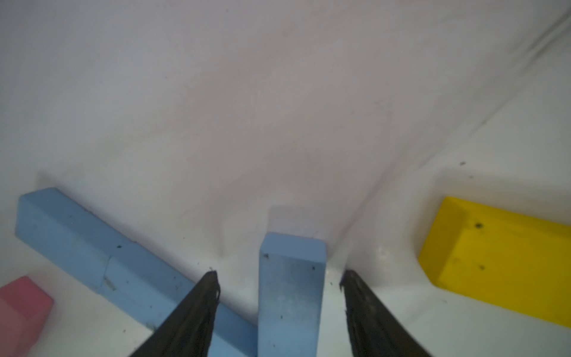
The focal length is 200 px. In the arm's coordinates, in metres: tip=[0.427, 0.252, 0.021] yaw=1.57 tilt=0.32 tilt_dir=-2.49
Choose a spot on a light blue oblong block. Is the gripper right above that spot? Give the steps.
Light blue oblong block: pixel (292, 257)
Going straight down, the gripper lands at: (280, 285)
Error right in the picture: about 0.006 m
Error up in the picture: about 0.018 m
Picture right, in the arm's axes = (cos(yaw), sin(yaw)) = (cos(1.57), sin(1.57)) = (0.001, 1.000)
Picture up, in the arm's axes = (-sin(yaw), cos(yaw)) = (-1.000, 0.001)
Move = error right * picture right + error up * picture up = 0.006 * (0.001, 1.000) + 0.018 * (-1.000, 0.001) = (-0.018, 0.006) m
Target = tip + move = (0.427, 0.252) + (-0.018, 0.006) = (0.409, 0.258) m
Length of the move = sqrt((-0.018)^2 + 0.006^2) = 0.019 m
Lined up (within 0.02 m)? 0.019 < 0.02, so yes
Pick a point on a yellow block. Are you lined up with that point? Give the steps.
Yellow block: pixel (496, 255)
Going straight down, the gripper lands at: (280, 285)
Error right in the picture: about 0.078 m
Error up in the picture: about 0.027 m
Picture right, in the arm's axes = (cos(yaw), sin(yaw)) = (cos(1.57), sin(1.57)) = (0.001, 1.000)
Picture up, in the arm's axes = (-sin(yaw), cos(yaw)) = (-1.000, 0.001)
Move = error right * picture right + error up * picture up = 0.078 * (0.001, 1.000) + 0.027 * (-1.000, 0.001) = (-0.027, 0.078) m
Target = tip + move = (0.427, 0.252) + (-0.027, 0.078) = (0.400, 0.330) m
Length of the move = sqrt((-0.027)^2 + 0.078^2) = 0.083 m
Lined up (within 0.02 m)? 0.083 >= 0.02, so no
